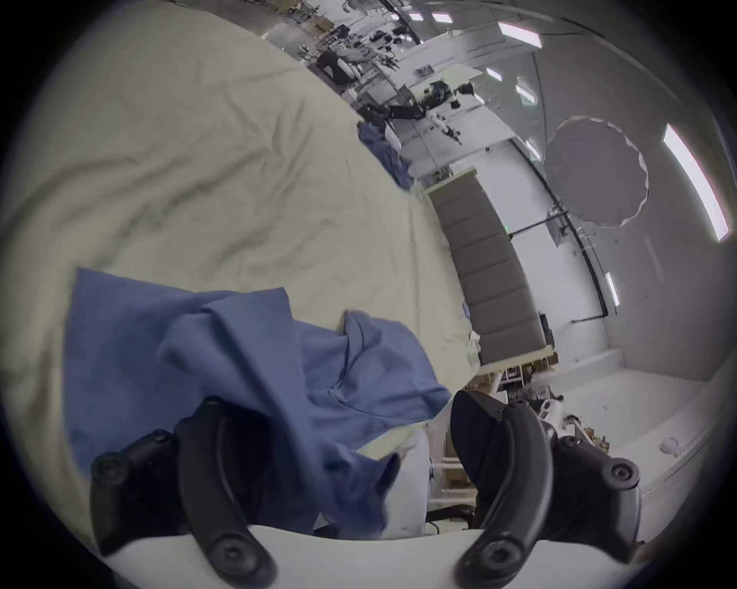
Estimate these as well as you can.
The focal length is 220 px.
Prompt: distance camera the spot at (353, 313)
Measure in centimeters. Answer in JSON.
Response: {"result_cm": 27.7}

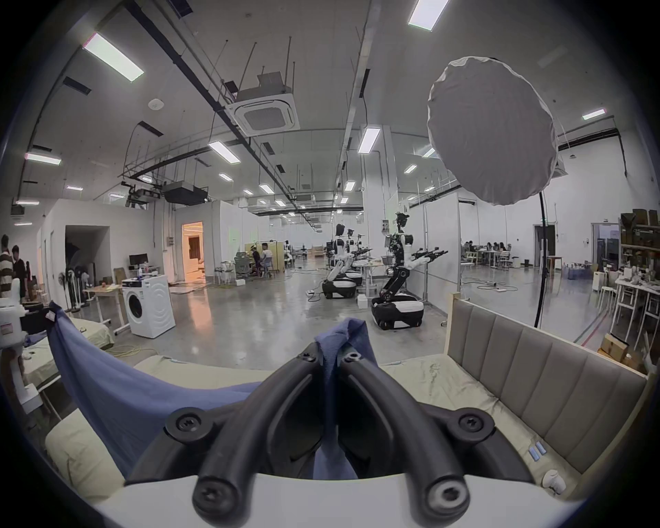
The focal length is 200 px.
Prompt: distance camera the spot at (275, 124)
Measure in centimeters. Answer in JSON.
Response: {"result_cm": 275.7}

